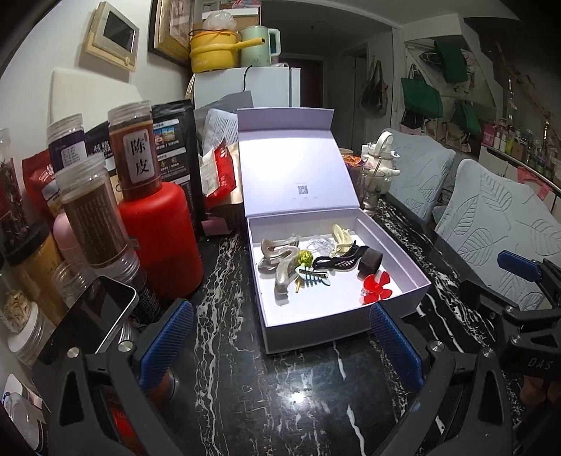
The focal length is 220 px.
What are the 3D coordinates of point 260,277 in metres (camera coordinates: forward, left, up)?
(0.325, 0.029, -0.061)

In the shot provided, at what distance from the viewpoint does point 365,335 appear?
24.0cm

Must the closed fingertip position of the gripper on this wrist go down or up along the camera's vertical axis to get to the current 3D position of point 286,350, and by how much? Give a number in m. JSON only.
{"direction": "down", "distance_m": 0.097}

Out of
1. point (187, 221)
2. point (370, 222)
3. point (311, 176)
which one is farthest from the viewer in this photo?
point (311, 176)

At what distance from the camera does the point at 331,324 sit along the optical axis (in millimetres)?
215

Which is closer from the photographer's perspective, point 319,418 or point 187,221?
point 319,418

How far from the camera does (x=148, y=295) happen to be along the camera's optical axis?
0.216 metres

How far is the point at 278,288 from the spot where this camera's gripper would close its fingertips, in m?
0.159

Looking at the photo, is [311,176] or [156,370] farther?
[311,176]

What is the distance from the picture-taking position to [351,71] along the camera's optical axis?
234.1 centimetres

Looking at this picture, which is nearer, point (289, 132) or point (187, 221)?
point (187, 221)

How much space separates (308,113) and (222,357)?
1.624 feet

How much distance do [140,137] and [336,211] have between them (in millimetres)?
346

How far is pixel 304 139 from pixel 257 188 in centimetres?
17.3

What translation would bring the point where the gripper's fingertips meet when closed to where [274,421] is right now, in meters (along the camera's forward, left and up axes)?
(0.025, 0.005, -0.148)

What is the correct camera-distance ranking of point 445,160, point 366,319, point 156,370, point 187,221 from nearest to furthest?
point 156,370
point 366,319
point 187,221
point 445,160

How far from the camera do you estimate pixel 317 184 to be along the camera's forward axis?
0.409 m

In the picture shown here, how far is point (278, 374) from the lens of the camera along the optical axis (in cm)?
20.2

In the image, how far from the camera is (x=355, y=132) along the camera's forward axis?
2741 mm

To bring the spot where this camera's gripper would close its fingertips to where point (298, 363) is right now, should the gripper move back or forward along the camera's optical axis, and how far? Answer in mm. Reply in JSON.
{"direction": "forward", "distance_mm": 84}

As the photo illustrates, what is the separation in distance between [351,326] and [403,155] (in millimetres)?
861

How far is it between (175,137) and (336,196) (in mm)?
313

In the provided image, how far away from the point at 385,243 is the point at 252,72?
3.062ft

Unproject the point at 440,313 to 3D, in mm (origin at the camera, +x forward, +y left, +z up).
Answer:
(248, -249, -118)

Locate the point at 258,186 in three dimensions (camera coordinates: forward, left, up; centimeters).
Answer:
(39.3, 3.8, 9.5)

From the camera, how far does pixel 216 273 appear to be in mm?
338

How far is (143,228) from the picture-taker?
0.700 ft
